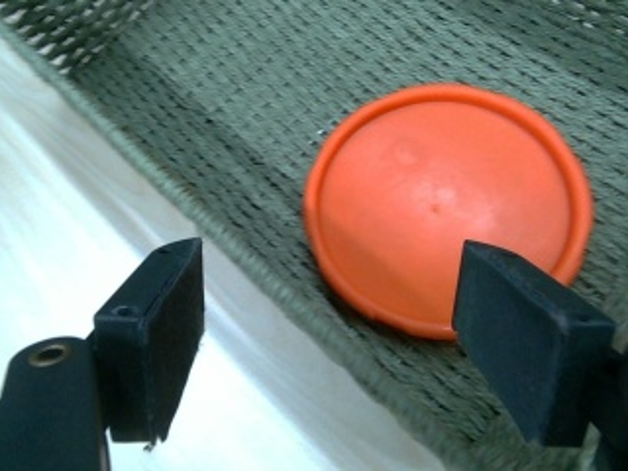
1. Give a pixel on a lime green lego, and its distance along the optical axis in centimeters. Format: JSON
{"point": null, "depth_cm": null}
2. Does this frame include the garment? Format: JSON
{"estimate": false}
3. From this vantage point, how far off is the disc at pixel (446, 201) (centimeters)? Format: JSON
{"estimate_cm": 24.2}
